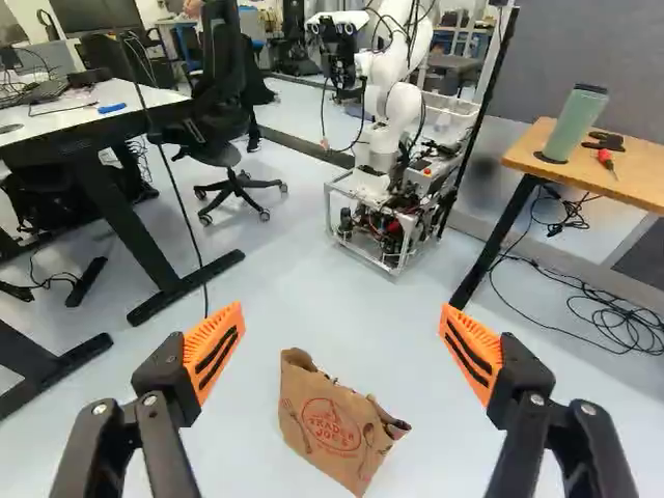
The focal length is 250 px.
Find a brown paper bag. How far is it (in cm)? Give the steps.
Position in the image: (329, 432)
Edges: (279, 384), (383, 460)
Size in the image = sqrt((383 - 279)^2 + (460 - 384)^2) = 129 px
Physical size ≈ 33.3 cm
Depth = focal length * physical size / size in the image = 250 * 33.3 / 129 = 64.5 cm
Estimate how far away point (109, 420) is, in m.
0.097
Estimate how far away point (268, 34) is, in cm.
542.5
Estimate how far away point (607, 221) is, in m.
1.104
